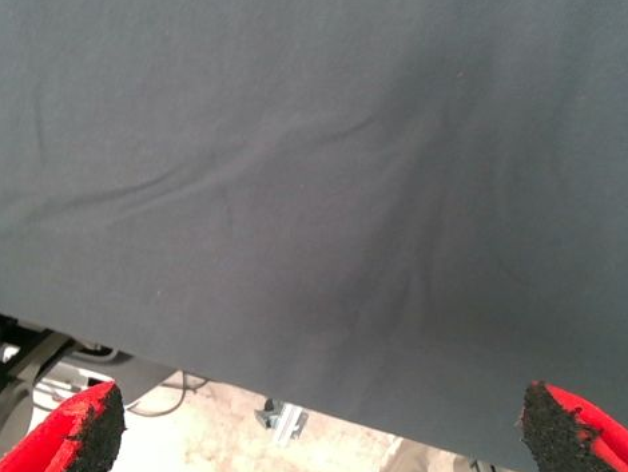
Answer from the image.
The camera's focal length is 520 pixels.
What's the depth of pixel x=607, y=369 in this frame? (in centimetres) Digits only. 23.3
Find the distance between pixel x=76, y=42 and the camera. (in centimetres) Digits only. 18.0
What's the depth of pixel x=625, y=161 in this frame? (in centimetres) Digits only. 19.7
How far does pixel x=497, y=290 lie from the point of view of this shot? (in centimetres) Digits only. 21.8
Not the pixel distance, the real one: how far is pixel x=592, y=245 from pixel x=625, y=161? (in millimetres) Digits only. 34
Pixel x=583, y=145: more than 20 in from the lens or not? no
